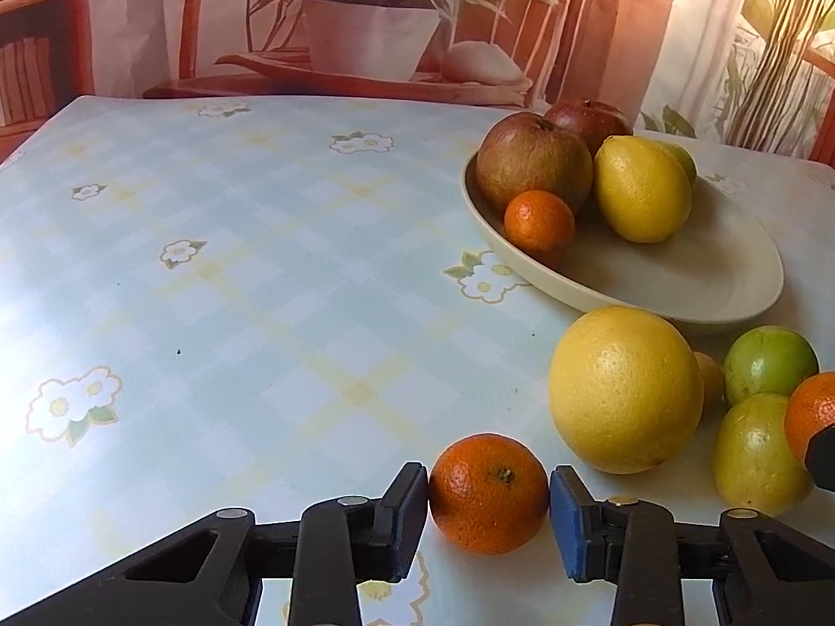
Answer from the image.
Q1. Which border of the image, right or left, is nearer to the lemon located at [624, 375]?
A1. right

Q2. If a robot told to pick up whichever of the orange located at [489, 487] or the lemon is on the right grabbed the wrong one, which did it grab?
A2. the orange

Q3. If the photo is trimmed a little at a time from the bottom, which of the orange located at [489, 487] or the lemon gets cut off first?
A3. the orange

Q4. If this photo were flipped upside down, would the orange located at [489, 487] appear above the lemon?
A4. yes

